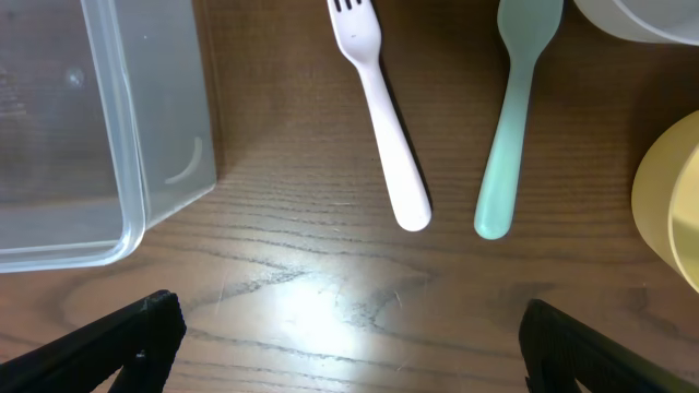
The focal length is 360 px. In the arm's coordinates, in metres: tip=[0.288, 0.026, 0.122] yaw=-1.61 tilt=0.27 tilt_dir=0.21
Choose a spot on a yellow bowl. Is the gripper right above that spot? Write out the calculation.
Yellow bowl: at (672, 207)
Spot straight below the gripper: (362, 214)
Error right in the image ≈ 0.151 m
Error up in the image ≈ 0.016 m
Image right, in the arm's axes = (cos(yaw), sin(yaw)) = (cos(-1.61), sin(-1.61)) = (-0.039, -0.999)
Image up, in the arm's axes = (-sin(yaw), cos(yaw)) = (0.999, -0.039)
Move = error right · image right + error up · image up = 0.151 · (-0.039, -0.999) + 0.016 · (0.999, -0.039) = (0.010, -0.151) m
Goal = tip + move = (0.288, 0.026) + (0.010, -0.151) = (0.298, -0.125) m
Distance to move = √(0.010² + (-0.151)²) = 0.151 m
Lined up (within 0.02 m)? 0.151 ≥ 0.02, so no
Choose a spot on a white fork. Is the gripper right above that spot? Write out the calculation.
White fork: at (382, 131)
Spot straight below the gripper: (362, 214)
Error right in the image ≈ 0.012 m
Error up in the image ≈ 0.053 m
Image right, in the arm's axes = (cos(yaw), sin(yaw)) = (cos(-1.61), sin(-1.61)) = (-0.039, -0.999)
Image up, in the arm's axes = (-sin(yaw), cos(yaw)) = (0.999, -0.039)
Move = error right · image right + error up · image up = 0.012 · (-0.039, -0.999) + 0.053 · (0.999, -0.039) = (0.052, -0.014) m
Goal = tip + move = (0.288, 0.026) + (0.052, -0.014) = (0.340, 0.012) m
Distance to move = √(0.052² + (-0.014)²) = 0.054 m
Lined up (within 0.02 m)? 0.054 ≥ 0.02, so no
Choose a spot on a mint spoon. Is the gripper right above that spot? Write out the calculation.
Mint spoon: at (511, 131)
Spot straight below the gripper: (362, 214)
Error right in the image ≈ 0.087 m
Error up in the image ≈ 0.053 m
Image right, in the arm's axes = (cos(yaw), sin(yaw)) = (cos(-1.61), sin(-1.61)) = (-0.039, -0.999)
Image up, in the arm's axes = (-sin(yaw), cos(yaw)) = (0.999, -0.039)
Move = error right · image right + error up · image up = 0.087 · (-0.039, -0.999) + 0.053 · (0.999, -0.039) = (0.050, -0.089) m
Goal = tip + move = (0.288, 0.026) + (0.050, -0.089) = (0.338, -0.063) m
Distance to move = √(0.050² + (-0.089)²) = 0.102 m
Lined up (within 0.02 m)? 0.102 ≥ 0.02, so no
